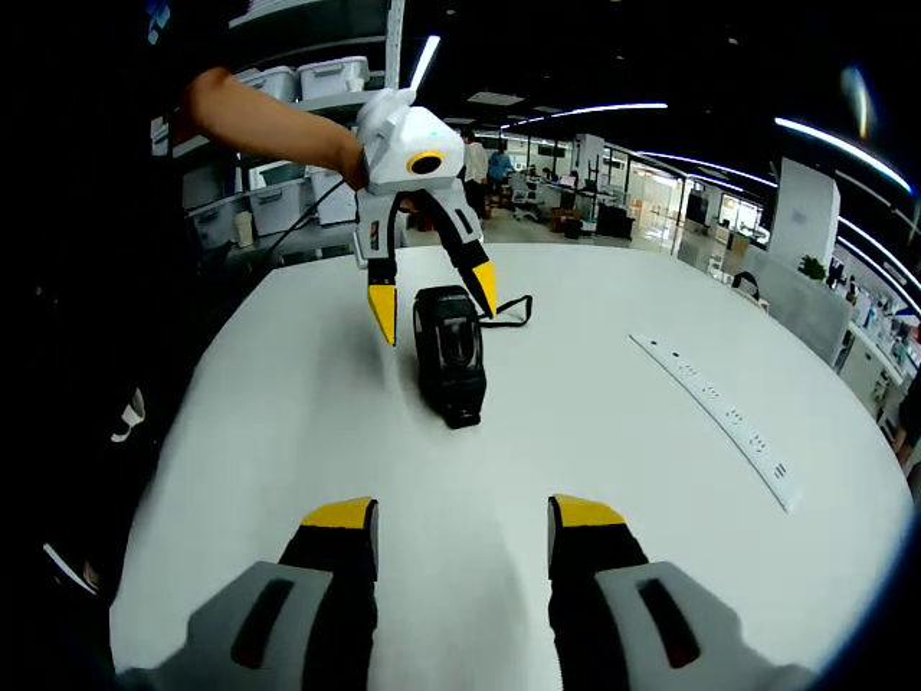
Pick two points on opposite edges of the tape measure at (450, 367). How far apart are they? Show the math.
True span: about 10.6 cm
Edges: (444, 287), (456, 427)
Span in pixels = sqrt((456 - 444)^2 + (427 - 287)^2) = 141 px
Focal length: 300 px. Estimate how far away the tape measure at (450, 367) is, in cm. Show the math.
Distance from the camera = focal length * true span / span in pixels = 300 * 10.6 / 141 = 22.6 cm
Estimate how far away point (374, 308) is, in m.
0.24
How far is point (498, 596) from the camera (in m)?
0.12
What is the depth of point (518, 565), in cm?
14.0
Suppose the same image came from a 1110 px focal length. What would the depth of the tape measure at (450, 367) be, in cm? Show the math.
Distance from the camera = focal length * true span / span in pixels = 1110 * 10.6 / 141 = 83.4 cm
